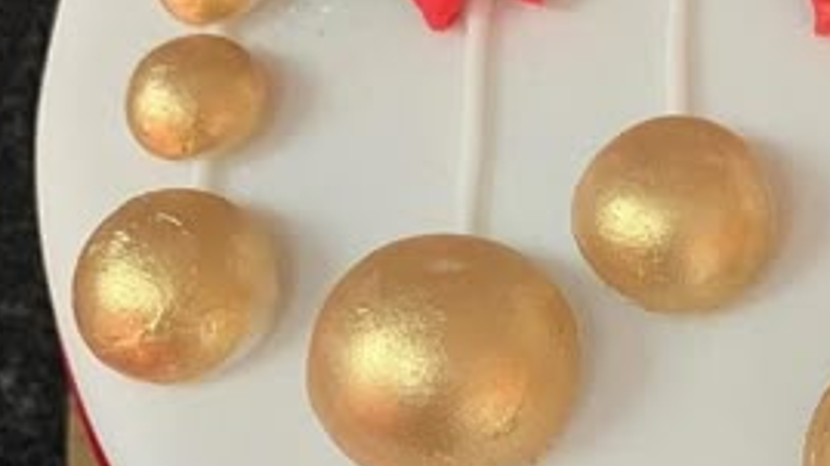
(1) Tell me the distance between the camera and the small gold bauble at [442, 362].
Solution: 39.5 centimeters
